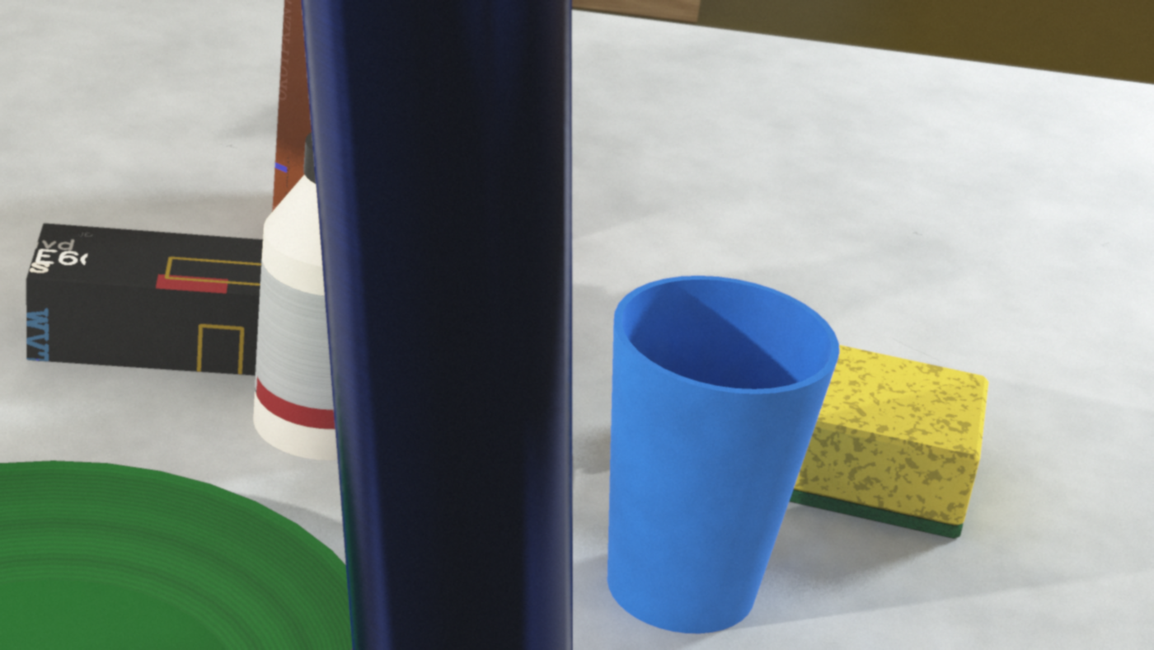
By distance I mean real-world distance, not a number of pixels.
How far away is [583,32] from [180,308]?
0.453 m

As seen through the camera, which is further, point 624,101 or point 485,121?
point 624,101

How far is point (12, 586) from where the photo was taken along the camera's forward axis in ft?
2.602

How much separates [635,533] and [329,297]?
1.264 feet

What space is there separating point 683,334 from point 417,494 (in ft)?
1.289

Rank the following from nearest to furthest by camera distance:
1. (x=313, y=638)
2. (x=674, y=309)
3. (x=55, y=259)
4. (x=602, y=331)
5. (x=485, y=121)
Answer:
(x=485, y=121)
(x=313, y=638)
(x=674, y=309)
(x=55, y=259)
(x=602, y=331)

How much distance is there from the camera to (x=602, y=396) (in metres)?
0.960

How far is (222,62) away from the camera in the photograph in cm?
121.0

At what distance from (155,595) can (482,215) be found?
0.429 m

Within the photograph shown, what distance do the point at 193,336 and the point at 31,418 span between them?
7.6cm

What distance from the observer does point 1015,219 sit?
1160mm

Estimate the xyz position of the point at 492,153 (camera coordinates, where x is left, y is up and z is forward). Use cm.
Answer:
(1.5, 3.1, 40.2)

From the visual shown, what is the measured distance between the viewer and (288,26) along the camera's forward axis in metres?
0.975

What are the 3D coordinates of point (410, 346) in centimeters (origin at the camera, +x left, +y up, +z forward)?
(3.2, -0.4, 42.4)

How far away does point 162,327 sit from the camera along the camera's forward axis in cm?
92.5

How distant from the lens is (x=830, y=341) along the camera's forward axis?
31.25 inches

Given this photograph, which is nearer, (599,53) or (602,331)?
(602,331)

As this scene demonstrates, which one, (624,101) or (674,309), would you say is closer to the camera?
(674,309)

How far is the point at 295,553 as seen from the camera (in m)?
0.804

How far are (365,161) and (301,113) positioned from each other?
596mm

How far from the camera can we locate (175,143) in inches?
44.06

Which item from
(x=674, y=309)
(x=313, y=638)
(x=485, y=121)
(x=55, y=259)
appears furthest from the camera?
(x=55, y=259)

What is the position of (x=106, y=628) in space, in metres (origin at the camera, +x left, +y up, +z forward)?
(0.166, -0.107, 0.780)
